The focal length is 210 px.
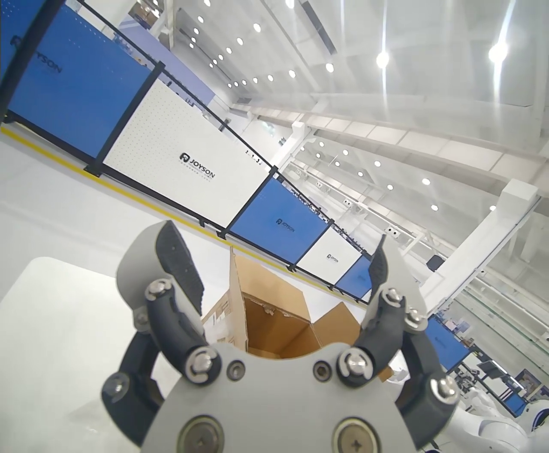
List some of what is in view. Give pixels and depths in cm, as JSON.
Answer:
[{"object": "box", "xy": [275, 312], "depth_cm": 56.0}]

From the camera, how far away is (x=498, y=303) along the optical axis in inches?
289.40

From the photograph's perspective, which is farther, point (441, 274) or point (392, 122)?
point (392, 122)

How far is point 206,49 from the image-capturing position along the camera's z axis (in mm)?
11548

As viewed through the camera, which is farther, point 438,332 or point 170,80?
point 438,332

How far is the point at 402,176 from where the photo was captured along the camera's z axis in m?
9.98

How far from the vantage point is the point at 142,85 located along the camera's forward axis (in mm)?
1743

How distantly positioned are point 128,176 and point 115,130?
443 mm

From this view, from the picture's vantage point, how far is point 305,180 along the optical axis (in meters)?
12.70

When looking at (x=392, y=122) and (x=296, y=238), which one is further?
(x=392, y=122)

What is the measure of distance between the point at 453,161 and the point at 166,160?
9255mm

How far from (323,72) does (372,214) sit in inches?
295.80

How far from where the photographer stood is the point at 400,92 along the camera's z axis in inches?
312.71

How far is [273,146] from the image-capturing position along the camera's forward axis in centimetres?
1310.4

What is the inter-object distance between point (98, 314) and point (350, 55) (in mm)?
10959

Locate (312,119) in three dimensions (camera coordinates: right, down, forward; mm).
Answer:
(1887, -6303, 11940)

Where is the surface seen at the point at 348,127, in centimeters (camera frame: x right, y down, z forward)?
(356.5, -515.7, 1056.2)

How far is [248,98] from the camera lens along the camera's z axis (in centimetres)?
1334.4
